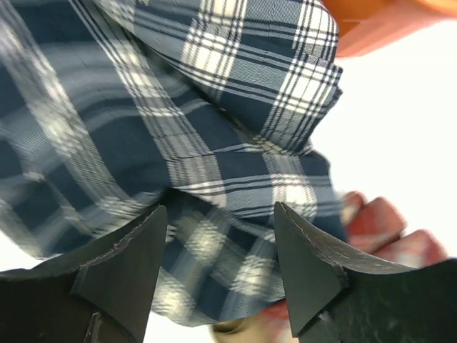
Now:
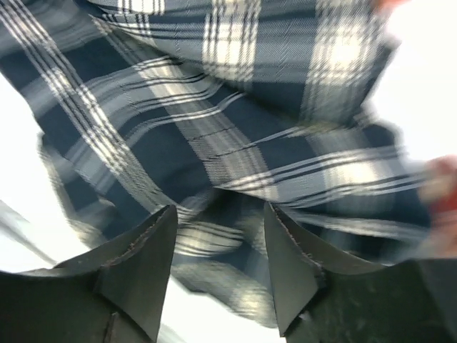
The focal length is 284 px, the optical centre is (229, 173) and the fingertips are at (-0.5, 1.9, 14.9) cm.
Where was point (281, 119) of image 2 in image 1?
[239, 134]
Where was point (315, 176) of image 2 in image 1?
[265, 191]
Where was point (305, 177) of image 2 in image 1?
[256, 191]
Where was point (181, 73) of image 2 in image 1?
[147, 64]
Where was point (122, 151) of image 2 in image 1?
[79, 134]
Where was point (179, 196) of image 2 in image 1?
[133, 190]
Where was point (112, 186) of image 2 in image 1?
[57, 168]
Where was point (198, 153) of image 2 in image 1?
[162, 152]
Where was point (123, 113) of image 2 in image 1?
[87, 95]
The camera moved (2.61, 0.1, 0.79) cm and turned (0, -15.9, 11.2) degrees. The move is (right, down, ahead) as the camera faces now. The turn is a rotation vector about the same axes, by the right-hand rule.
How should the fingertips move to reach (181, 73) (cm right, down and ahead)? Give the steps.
Match in image 1: (147, 64)
Lens distortion: small
With the camera's turn undone = (147, 64) rotated by (0, 15.9, -11.2) degrees = (209, 79)
Shift in x = 209 - 181 = 28 px
Pixels from centre = 209 - 229 = -20 px
Depth = (focal length * move right - pixels from centre * move ahead) / shift = (284 * 2.61 - (-20) * 0.79) / 28 = (741.24 - (-15.8)) / 28 = 757.04 / 28 = 27.0 cm
Right of the camera ~ -4.7 cm
Down from the camera ~ -9.6 cm
From the fingertips = (right, down, depth) - fingertips = (-4.7, -9.6, 27.0) - (-0.5, 1.9, 14.9) = (-4.2, -11.5, 12.1) cm
If I closed now, would that point be between the fingertips? no
